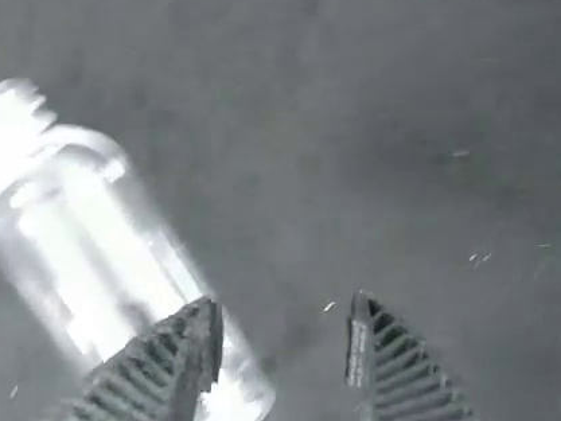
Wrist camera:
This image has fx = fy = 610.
Q: What's the depth to the spot at pixel (542, 373)? I need it in cm. Digits only.
A: 19.0
Q: Is the topless bottle @ (89, 253) farther from the camera than the spot at pixel (197, 324)? Return a boolean.
A: true
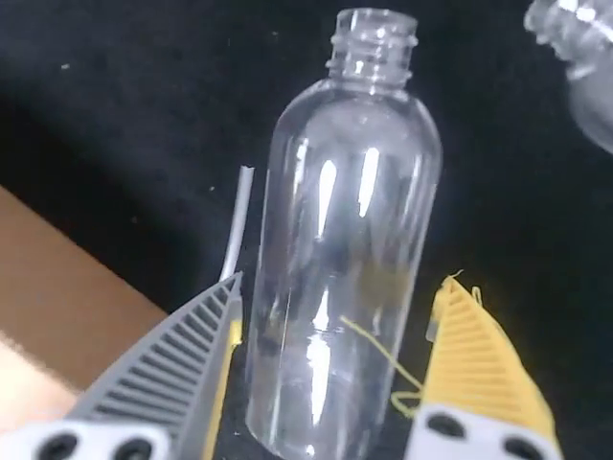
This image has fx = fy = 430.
Q: What's the depth to the box wall @ (58, 288)? I need it in cm. Digits only.
A: 12.1
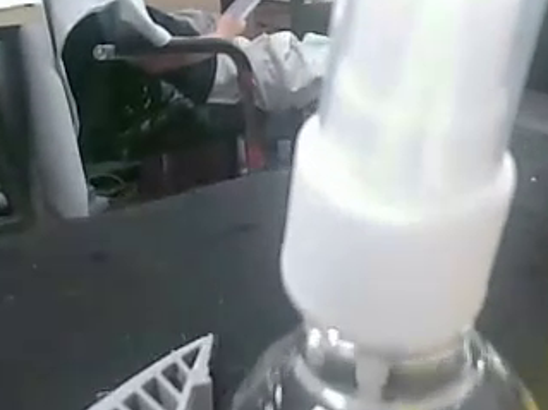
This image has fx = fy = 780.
Q: What's the depth to the spot at pixel (62, 134)? I need it in cm. Digits only.
A: 154.4
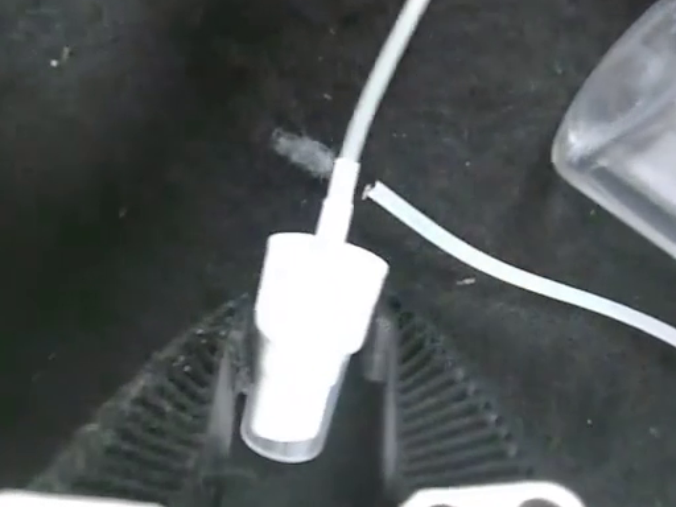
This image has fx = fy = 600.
Q: What's the depth to the spot at pixel (605, 231)? I need it in cm. Digits only.
A: 13.6
